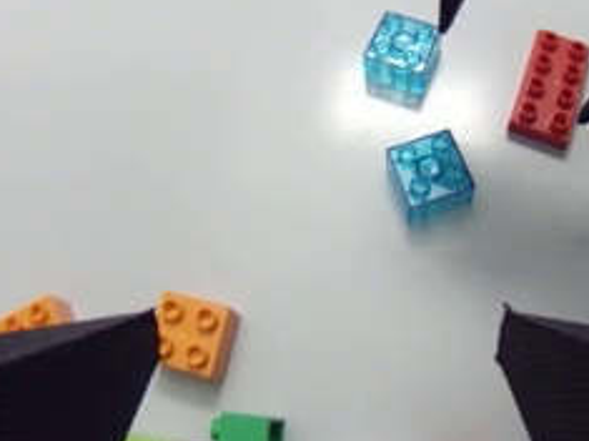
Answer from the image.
Question: How wide is the blue brick at (432, 181), for grasping purposes?
Answer: 32 millimetres

Question: Where along the depth axis is the blue brick at (432, 181), counting from the camera?
Answer: 244 millimetres

Question: Could you estimate how far the orange plastic brick at (196, 321) is from the camera?
Answer: 225 millimetres

